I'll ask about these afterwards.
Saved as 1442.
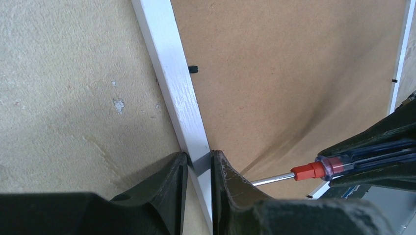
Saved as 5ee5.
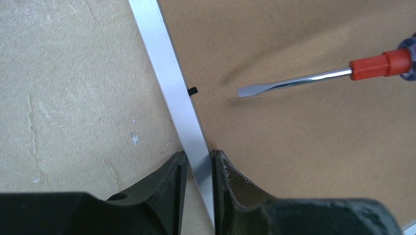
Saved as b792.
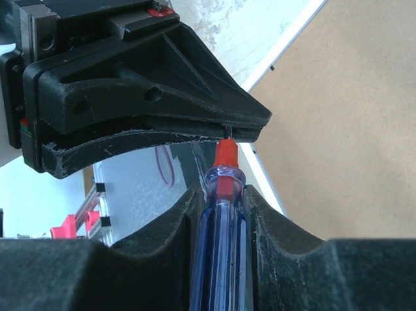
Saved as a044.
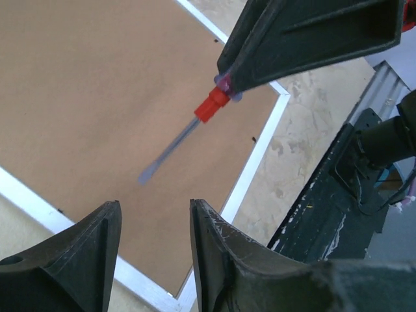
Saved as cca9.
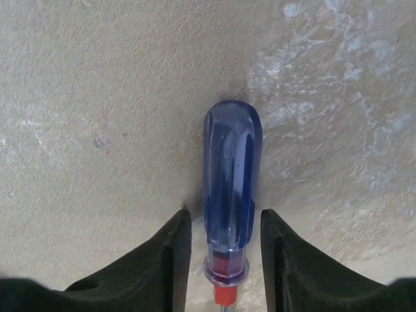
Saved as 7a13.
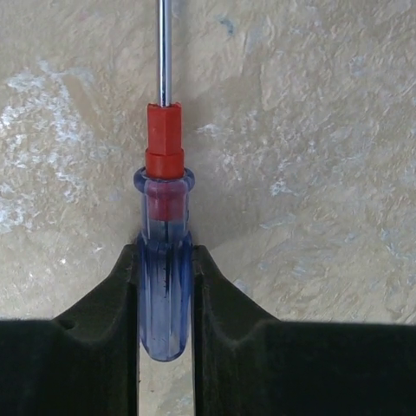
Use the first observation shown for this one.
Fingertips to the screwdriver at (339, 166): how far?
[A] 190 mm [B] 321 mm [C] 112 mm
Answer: C
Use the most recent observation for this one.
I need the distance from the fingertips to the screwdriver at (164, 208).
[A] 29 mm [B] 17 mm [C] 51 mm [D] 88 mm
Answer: A
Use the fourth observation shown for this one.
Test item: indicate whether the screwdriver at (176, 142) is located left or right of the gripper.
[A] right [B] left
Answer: A
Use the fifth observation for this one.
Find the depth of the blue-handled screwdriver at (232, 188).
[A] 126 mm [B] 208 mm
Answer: A
